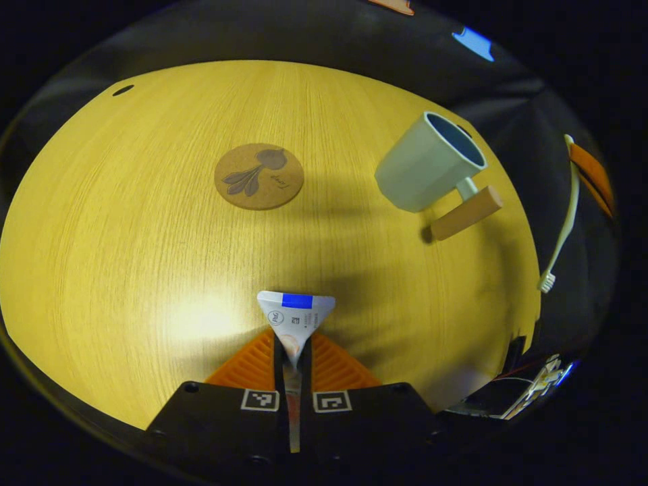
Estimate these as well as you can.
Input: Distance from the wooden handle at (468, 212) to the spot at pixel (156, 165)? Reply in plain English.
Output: Measured in 3D, the distance from the spot at pixel (156, 165) to the wooden handle at (468, 212) is 30cm.
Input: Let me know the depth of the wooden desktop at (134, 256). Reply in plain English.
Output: The wooden desktop at (134, 256) appears at a camera distance of 13cm.
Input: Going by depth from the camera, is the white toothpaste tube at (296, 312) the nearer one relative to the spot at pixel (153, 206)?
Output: yes
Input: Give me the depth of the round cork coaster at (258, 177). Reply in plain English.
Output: The estimated depth of the round cork coaster at (258, 177) from the camera is 19cm.
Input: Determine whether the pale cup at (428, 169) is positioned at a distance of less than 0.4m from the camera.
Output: yes
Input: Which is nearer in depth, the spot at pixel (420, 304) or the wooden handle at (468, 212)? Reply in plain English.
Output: Of the wooden handle at (468, 212) and the spot at pixel (420, 304), the one nearer the lens is the wooden handle at (468, 212).
